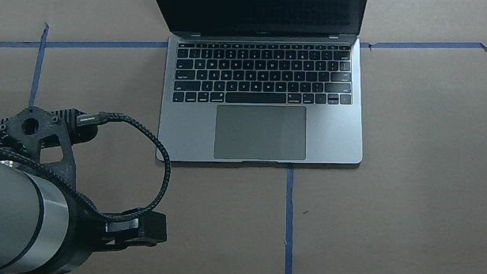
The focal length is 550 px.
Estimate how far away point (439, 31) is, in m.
0.906
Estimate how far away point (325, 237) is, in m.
0.789
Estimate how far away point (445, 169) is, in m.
0.826
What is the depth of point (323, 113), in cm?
84.9
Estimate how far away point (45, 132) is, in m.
0.467
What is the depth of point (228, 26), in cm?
89.8
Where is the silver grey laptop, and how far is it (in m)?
(263, 61), 0.877 m
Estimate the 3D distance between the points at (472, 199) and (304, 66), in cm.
32.2
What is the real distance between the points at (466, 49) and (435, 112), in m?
0.125
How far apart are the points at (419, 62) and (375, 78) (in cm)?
7.8
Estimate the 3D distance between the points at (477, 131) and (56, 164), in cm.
61.5
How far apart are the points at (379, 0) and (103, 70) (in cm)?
46.4
